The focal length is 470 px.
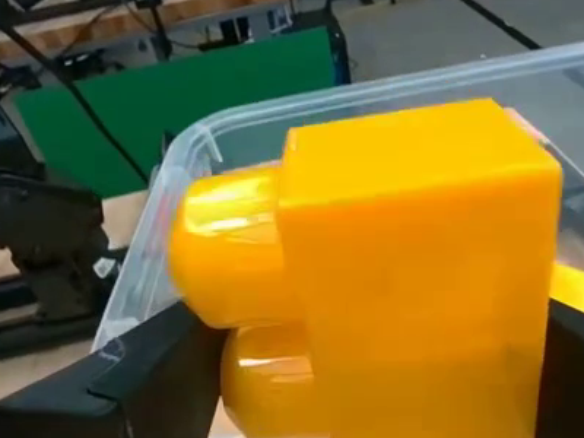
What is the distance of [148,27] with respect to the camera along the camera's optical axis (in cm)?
117.7

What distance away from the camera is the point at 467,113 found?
0.277ft

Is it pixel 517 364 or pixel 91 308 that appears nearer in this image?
pixel 517 364

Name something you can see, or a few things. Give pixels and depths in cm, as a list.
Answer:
- yellow block [416,278]: 7.1 cm

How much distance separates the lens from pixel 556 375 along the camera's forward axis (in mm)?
78

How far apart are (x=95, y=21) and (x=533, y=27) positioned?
8.240 feet

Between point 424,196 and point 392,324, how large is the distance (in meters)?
0.022

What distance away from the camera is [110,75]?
122.4 centimetres

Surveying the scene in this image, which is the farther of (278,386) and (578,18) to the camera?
(578,18)

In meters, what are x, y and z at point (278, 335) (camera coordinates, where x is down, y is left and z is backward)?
(0.022, 0.002, -0.090)

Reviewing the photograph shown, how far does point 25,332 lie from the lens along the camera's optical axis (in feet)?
1.153

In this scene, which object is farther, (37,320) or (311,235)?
(37,320)

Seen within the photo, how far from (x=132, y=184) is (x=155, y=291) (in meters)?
1.306

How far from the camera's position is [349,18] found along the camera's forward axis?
3.379m

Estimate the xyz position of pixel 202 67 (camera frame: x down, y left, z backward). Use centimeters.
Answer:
(-37.9, 22.3, -121.7)

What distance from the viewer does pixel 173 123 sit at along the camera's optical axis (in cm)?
129.3

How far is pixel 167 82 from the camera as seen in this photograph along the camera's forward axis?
1.235 meters
